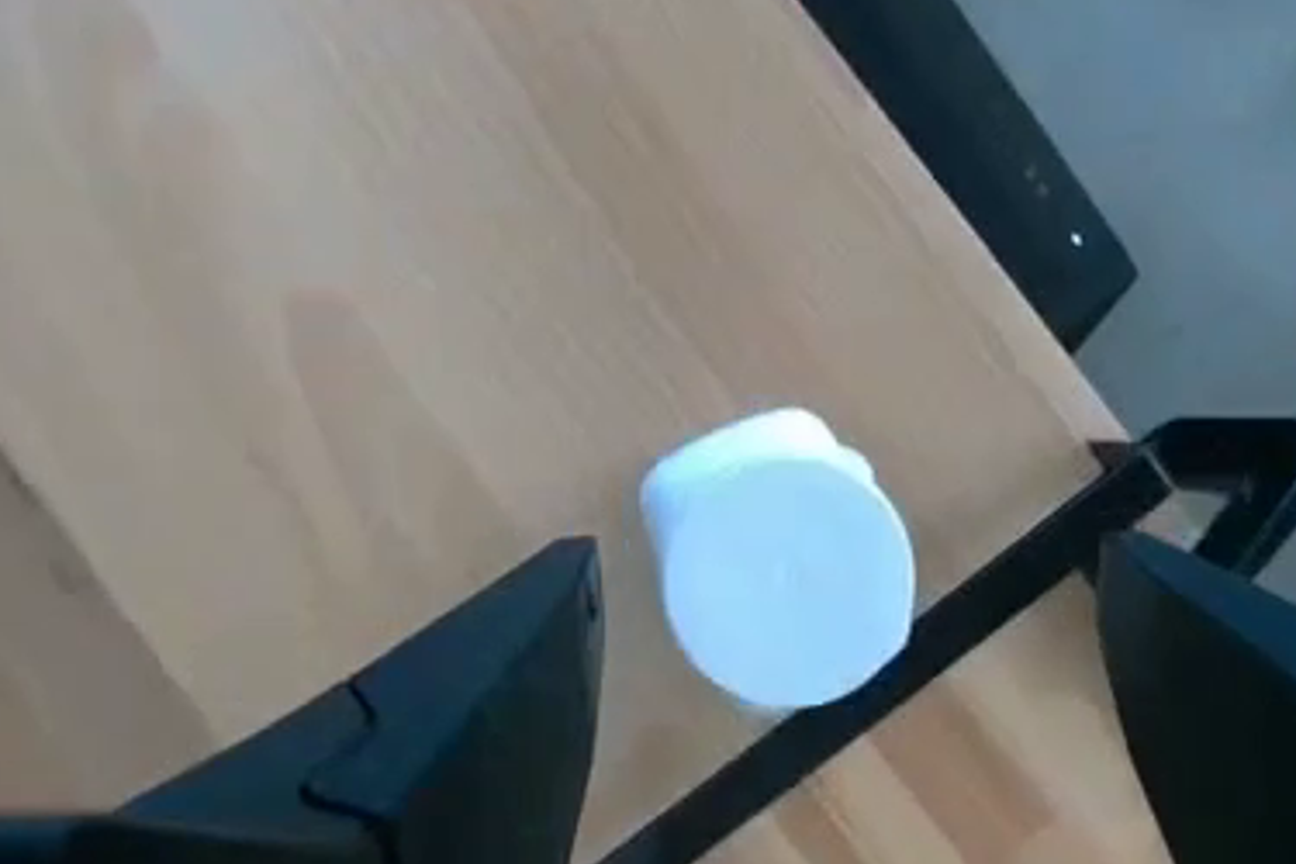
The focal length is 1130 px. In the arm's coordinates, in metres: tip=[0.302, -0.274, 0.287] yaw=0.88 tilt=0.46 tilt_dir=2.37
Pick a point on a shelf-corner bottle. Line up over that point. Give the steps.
Shelf-corner bottle: pixel (782, 558)
Going straight down, the gripper lands at: (815, 549)
Error right in the image ≈ -0.004 m
Error up in the image ≈ -0.001 m
Image right, in the arm's axes = (cos(yaw), sin(yaw)) = (cos(0.88), sin(0.88)) = (0.637, 0.771)
Image up, in the arm's axes = (-sin(yaw), cos(yaw)) = (-0.771, 0.637)
Move = error right × image right + error up × image up = -0.004 × (0.637, 0.771) + (-0.001) × (-0.771, 0.637) = (-0.002, -0.004) m
Goal = tip + move = (0.302, -0.274) + (-0.002, -0.004) = (0.300, -0.278) m
Distance to move = √((-0.002)² + (-0.004)²) = 0.004 m
Lined up before the move (within 0.02 m)? 0.004 < 0.02, so yes
